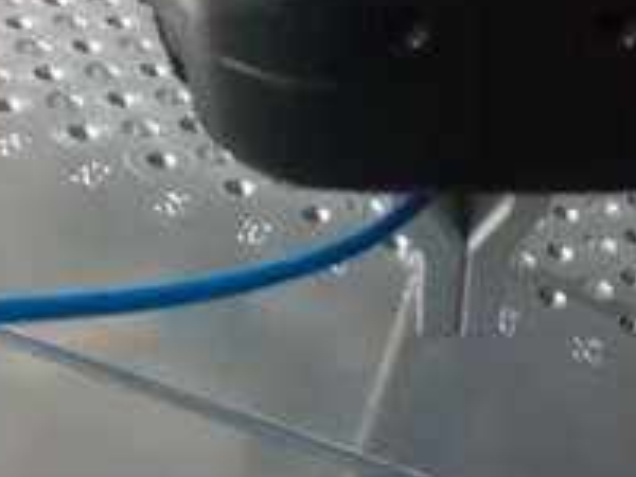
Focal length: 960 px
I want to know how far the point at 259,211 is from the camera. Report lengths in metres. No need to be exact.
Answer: Maybe 0.23m.
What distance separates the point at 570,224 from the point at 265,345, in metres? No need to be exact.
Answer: ~0.10m
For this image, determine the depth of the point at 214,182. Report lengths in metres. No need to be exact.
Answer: About 0.23m.
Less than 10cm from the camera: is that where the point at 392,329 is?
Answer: Nope
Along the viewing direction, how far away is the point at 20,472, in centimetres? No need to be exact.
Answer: Close to 16cm.
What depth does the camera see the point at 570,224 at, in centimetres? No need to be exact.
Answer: 25cm.
